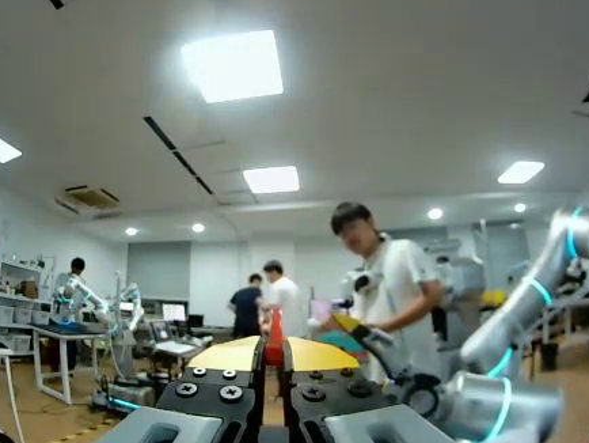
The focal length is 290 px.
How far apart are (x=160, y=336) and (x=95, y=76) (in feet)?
7.418

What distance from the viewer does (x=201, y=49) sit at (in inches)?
59.19

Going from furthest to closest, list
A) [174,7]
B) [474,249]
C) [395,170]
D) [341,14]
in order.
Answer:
[474,249] → [395,170] → [341,14] → [174,7]

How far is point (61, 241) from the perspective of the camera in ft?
12.845

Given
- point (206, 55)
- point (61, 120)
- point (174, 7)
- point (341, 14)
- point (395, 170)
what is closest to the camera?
point (174, 7)

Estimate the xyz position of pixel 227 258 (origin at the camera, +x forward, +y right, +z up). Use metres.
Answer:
(5.520, -1.313, -0.739)

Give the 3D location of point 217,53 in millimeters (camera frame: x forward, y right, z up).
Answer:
(1560, -475, 1067)

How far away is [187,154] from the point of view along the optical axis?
2784mm

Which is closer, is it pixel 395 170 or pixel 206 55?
pixel 206 55

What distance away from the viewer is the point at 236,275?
5.402 meters

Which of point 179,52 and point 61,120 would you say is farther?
point 61,120

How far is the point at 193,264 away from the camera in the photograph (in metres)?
5.531

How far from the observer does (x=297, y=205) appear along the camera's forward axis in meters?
4.192

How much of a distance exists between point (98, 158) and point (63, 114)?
2.682 ft

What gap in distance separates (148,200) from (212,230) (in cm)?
140.5

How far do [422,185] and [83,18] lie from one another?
4285 mm

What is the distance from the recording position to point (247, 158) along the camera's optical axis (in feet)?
9.799

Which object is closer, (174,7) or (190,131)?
(174,7)

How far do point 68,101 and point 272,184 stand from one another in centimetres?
250.7

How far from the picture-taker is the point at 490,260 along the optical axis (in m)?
4.570

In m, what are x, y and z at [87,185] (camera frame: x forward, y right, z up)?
(3.113, -2.763, 0.471)

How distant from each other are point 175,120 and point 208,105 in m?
0.357

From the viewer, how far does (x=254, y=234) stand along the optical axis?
541.3cm
